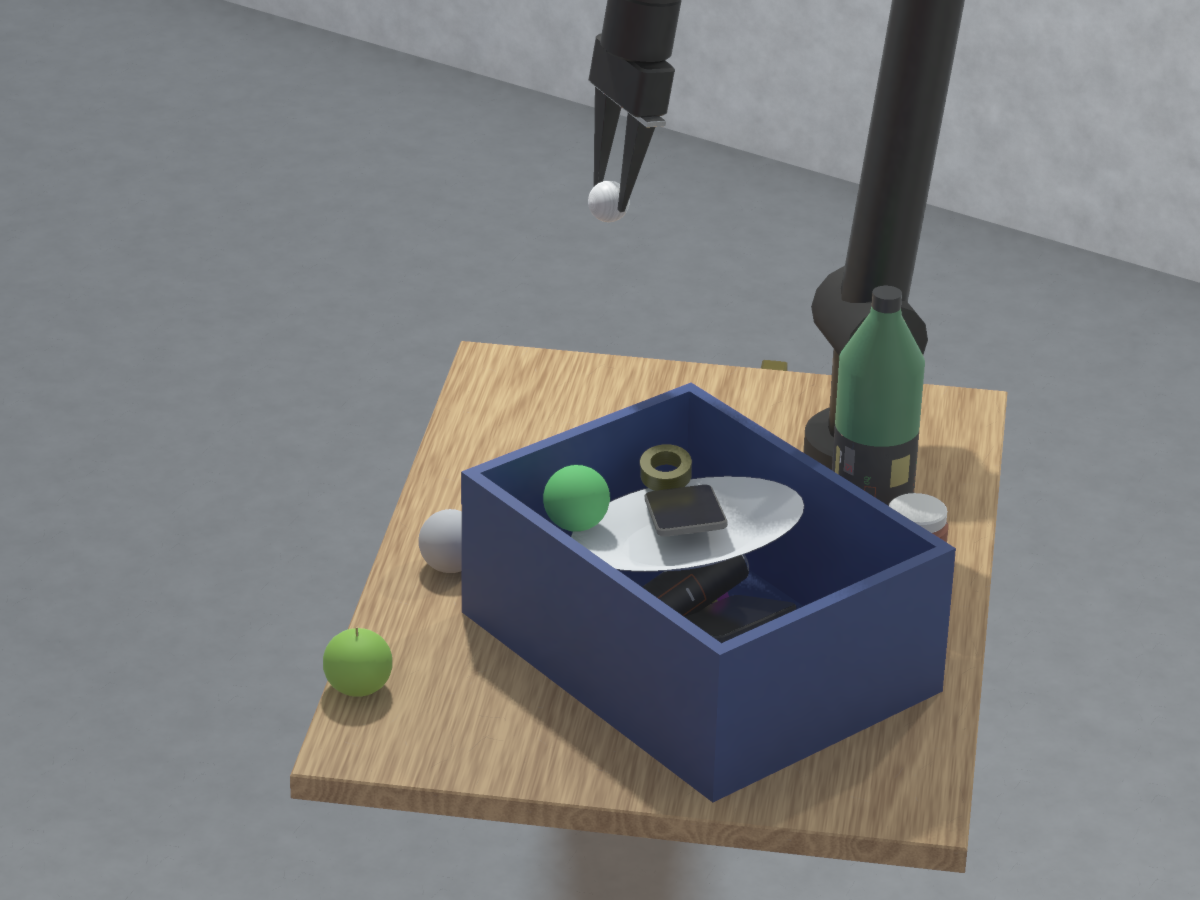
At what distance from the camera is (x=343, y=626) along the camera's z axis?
486.7 centimetres

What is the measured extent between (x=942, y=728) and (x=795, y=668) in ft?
0.662

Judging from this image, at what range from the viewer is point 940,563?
3.068m

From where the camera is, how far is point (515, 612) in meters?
3.179

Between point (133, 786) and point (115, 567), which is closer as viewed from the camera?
point (133, 786)

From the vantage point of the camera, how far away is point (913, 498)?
128.08 inches

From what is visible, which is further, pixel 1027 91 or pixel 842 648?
pixel 1027 91

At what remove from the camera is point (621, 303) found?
5769 millimetres

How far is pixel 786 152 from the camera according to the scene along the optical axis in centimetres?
626.7

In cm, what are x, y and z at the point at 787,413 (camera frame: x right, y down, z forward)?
(21.4, -4.2, 362.3)

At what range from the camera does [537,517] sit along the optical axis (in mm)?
3107

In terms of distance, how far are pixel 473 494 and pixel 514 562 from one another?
82mm

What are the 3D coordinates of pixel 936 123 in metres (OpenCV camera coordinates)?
(0.351, -0.341, 3.315)

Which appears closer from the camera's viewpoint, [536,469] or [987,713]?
[536,469]

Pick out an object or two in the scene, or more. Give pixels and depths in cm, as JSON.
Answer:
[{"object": "bottle", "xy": [879, 402], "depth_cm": 323.7}]

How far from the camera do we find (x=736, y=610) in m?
3.164

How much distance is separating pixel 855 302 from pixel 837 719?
21.39 inches

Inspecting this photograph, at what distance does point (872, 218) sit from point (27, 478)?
224.3cm
